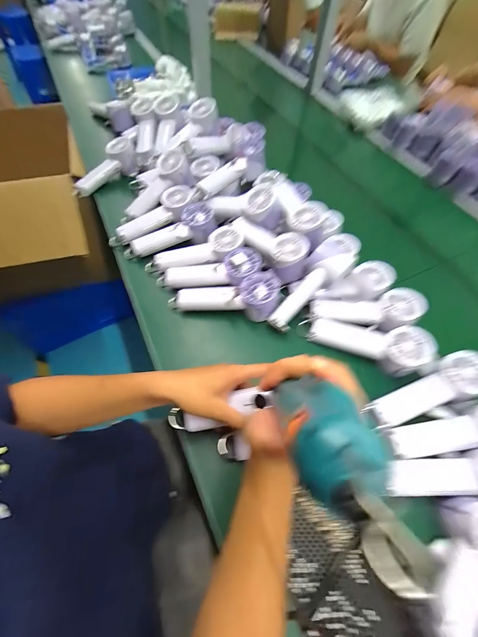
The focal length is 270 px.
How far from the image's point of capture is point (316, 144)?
1.35m

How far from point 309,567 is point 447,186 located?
2.940ft

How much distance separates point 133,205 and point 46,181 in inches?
9.79

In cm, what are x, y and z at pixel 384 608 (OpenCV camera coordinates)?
(16.1, 32.0, 30.2)

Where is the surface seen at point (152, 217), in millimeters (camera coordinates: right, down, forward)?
(-183, -216, 584)

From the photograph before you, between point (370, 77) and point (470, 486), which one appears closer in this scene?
point (470, 486)

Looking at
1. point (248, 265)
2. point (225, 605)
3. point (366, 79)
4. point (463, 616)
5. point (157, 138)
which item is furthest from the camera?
point (366, 79)

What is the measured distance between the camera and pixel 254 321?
1.652 feet

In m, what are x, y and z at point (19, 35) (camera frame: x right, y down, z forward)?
(-1.418, -1.830, 1.770)

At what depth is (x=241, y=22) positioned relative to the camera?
4.466 feet

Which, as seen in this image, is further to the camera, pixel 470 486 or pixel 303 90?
pixel 303 90

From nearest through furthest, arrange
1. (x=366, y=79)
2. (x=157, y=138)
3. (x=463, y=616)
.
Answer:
(x=463, y=616) → (x=157, y=138) → (x=366, y=79)

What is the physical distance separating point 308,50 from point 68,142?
106.1 cm

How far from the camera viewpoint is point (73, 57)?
110.9 centimetres

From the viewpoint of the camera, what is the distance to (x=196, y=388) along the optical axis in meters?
0.34

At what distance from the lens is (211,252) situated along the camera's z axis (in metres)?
0.53

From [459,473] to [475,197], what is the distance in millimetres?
700

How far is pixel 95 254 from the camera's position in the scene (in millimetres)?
732

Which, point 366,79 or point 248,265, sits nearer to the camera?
point 248,265

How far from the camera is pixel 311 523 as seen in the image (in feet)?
1.12

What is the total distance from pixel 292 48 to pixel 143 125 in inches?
36.21

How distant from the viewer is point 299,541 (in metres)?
0.33

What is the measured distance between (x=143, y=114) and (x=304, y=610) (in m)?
1.01
